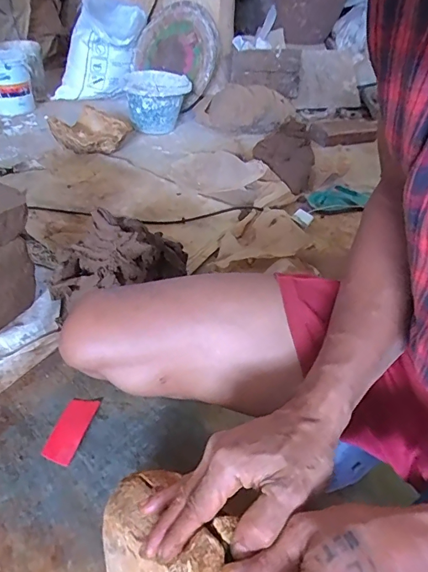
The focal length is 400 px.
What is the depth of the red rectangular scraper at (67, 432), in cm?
63.3
